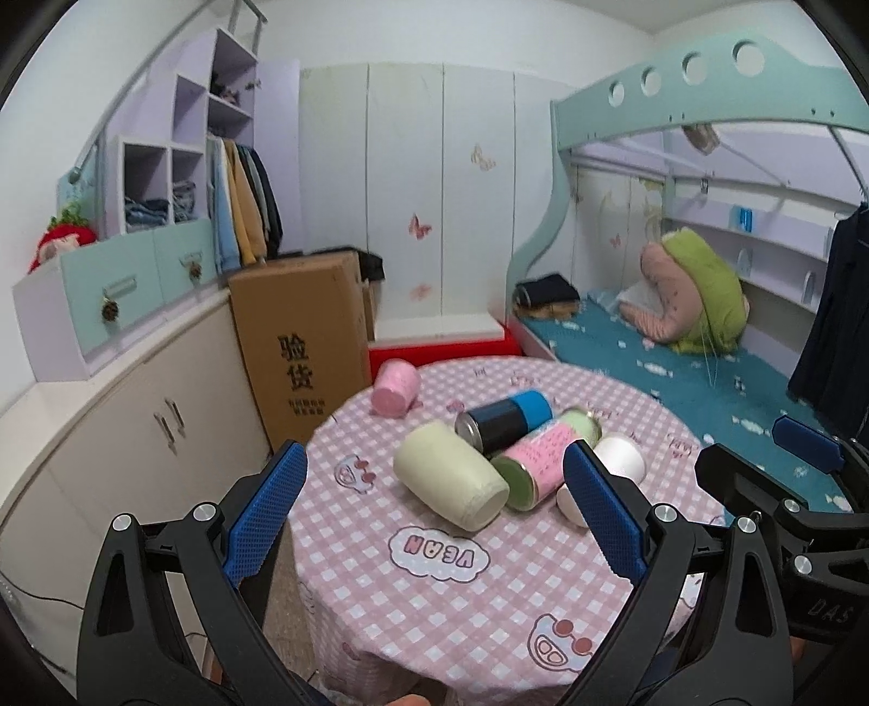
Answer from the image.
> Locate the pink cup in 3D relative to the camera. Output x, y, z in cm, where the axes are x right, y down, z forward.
(-5.5, 5.2, 47.0)
